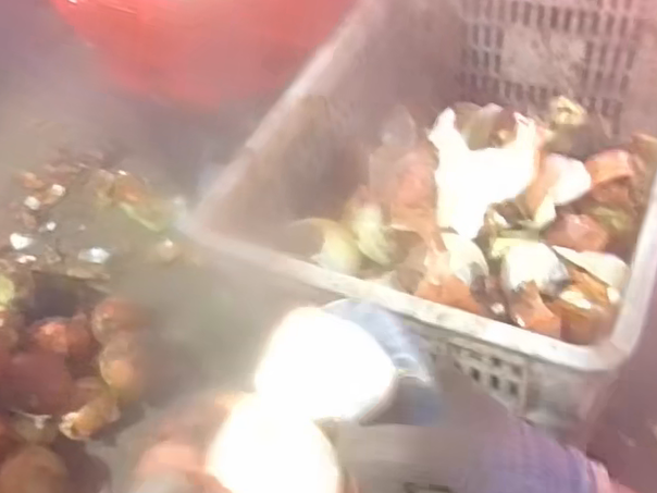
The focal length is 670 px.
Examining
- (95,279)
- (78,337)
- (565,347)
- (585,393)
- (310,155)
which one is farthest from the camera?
(95,279)

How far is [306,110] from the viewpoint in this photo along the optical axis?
0.649m

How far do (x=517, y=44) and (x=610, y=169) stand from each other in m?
0.364

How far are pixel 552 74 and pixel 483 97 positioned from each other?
4.08 inches

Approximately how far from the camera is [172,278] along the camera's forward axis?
1086 mm

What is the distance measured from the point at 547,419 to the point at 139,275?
29.01 inches

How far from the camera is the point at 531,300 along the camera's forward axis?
53.5 cm

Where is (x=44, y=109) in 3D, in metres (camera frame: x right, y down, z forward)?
(-0.683, -0.331, 1.632)

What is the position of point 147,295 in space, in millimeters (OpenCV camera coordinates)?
(-285, 77, 1072)

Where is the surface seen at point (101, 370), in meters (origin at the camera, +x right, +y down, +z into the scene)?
(-0.294, 0.161, 0.886)

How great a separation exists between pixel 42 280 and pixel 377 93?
583 millimetres

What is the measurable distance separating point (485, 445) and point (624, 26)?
65.1 centimetres

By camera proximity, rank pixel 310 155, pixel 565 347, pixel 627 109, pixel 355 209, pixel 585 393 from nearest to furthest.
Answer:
pixel 565 347 → pixel 585 393 → pixel 355 209 → pixel 310 155 → pixel 627 109

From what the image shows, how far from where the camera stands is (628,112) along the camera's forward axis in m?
0.848

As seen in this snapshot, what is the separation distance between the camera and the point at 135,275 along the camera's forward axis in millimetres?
1090

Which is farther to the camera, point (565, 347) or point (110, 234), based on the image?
point (110, 234)

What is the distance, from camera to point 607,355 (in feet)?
1.411

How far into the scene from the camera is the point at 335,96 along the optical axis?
0.697 m

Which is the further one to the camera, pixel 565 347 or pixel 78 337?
pixel 78 337

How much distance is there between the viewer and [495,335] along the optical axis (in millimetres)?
454

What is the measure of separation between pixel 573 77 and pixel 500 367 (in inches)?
19.76

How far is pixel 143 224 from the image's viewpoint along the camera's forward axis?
112.9 centimetres

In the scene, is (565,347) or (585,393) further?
(585,393)
